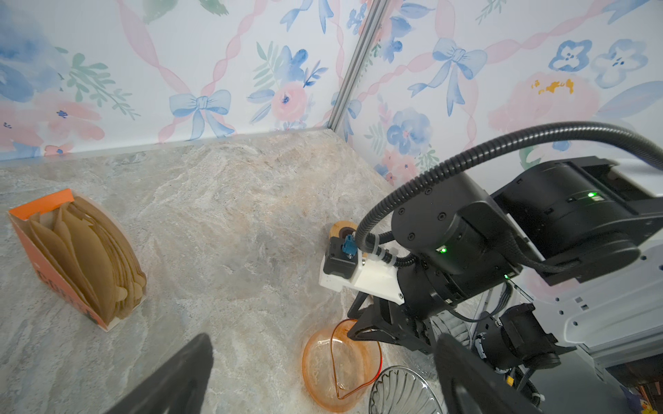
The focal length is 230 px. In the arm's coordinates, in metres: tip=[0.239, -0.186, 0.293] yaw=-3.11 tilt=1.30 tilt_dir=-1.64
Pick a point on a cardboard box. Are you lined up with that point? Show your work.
Cardboard box: pixel (51, 201)
Going straight down, the gripper lands: below the picture
Error right in the picture: about -0.262 m
Error up in the picture: about 0.164 m
Picture right, in the arm's axes = (cos(yaw), sin(yaw)) = (cos(-3.11), sin(-3.11)) = (-1.000, -0.032)
Picture up, in the arm's axes = (-sin(yaw), cos(yaw)) = (0.032, -1.000)
Move = error right * picture right + error up * picture up = -0.262 * (-1.000, -0.032) + 0.164 * (0.032, -1.000) = (0.267, -0.156) m
Target = tip + move = (0.239, -0.186) + (0.267, -0.156) = (0.506, -0.342) m
Length of the move = sqrt(0.267^2 + (-0.156)^2) = 0.309 m
Lined up (within 0.02 m)? 0.309 >= 0.02, so no
